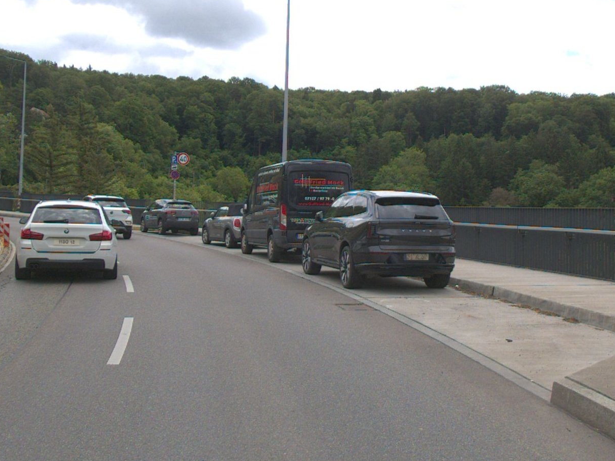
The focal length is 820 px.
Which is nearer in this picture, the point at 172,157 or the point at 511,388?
the point at 511,388

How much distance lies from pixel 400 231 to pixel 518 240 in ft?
18.9

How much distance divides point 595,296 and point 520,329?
2645 mm

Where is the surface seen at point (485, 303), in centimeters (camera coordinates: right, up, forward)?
(282, -110, 1309)

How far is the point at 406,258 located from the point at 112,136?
56.2 meters

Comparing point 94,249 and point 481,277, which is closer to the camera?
point 94,249

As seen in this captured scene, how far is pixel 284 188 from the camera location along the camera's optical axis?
2052 centimetres

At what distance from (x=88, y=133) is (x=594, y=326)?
199 ft

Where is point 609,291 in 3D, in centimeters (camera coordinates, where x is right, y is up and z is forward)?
(480, -92, 1317)

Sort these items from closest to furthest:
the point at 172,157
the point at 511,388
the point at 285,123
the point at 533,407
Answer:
1. the point at 533,407
2. the point at 511,388
3. the point at 285,123
4. the point at 172,157

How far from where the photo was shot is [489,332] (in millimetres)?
10138

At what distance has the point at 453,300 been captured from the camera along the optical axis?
13.5m

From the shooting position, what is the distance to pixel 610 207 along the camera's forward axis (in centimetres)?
1563

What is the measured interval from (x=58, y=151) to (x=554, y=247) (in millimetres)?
61538

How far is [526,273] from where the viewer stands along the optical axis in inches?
658

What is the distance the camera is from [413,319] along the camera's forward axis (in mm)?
11178

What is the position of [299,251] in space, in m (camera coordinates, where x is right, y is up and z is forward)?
(-0.21, -0.52, 21.60)

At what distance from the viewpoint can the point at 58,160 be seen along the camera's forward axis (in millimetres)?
72537

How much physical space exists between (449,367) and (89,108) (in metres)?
61.7

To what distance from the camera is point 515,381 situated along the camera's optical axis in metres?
7.27

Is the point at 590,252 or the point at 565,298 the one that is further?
the point at 590,252

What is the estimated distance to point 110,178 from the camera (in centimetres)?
6012

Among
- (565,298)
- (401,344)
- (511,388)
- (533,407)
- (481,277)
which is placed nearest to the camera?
(533,407)
